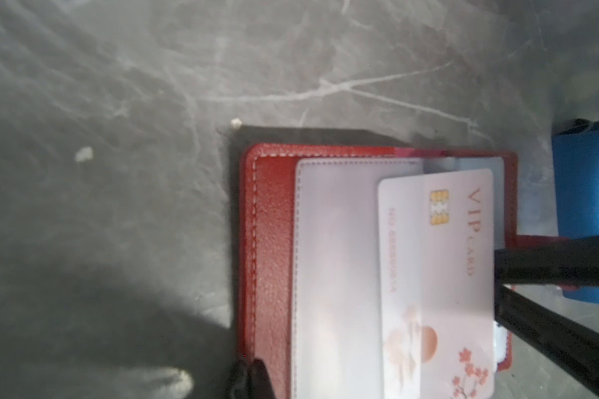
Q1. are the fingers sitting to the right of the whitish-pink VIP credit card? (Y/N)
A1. N.

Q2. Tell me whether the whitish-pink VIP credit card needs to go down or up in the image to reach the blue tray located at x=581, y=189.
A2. Up.

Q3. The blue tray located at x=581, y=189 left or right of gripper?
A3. Right.

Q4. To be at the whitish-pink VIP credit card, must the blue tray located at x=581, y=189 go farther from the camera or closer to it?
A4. Closer.

